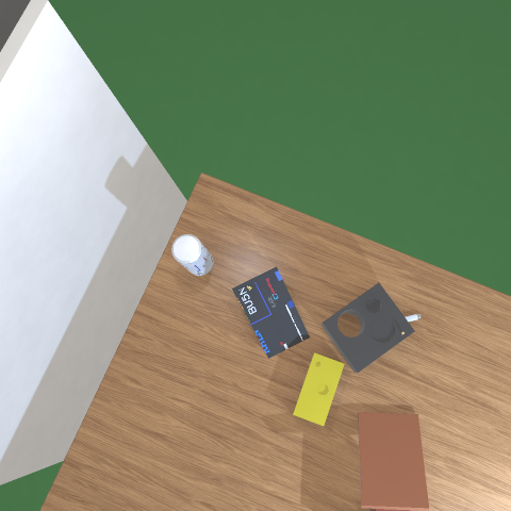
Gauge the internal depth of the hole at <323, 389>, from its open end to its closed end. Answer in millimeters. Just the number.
4
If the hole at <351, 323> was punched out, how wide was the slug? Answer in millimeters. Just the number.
50
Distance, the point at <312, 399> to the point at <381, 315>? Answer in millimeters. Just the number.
200
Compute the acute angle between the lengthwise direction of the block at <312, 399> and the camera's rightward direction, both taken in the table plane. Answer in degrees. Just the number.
69
